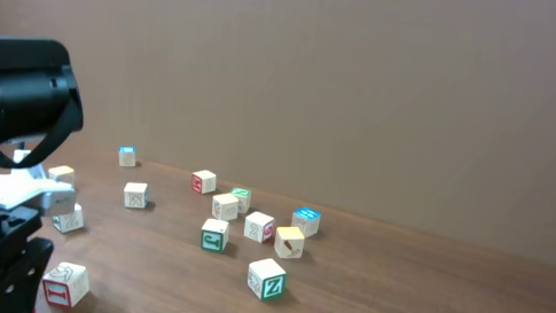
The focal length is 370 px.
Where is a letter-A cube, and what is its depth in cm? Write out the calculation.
Location: (214, 229)
Edges: (212, 250), (217, 220)
Apparent span = √((217 − 212)² + (250 − 220)²) = 30 px
Actual span ≈ 4.0 cm
Distance from the camera = focal length × actual span ÷ apparent span = 370 × 4.0 ÷ 30 = 49.3 cm
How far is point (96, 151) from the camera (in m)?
0.789
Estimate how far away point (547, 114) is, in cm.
47.6
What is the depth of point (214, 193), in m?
0.649
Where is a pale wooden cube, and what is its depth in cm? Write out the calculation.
Location: (289, 235)
Edges: (289, 227), (289, 258)
Apparent span = 258 − 227 = 31 px
Actual span ≈ 4.0 cm
Distance from the camera = focal length × actual span ÷ apparent span = 370 × 4.0 ÷ 31 = 47.7 cm
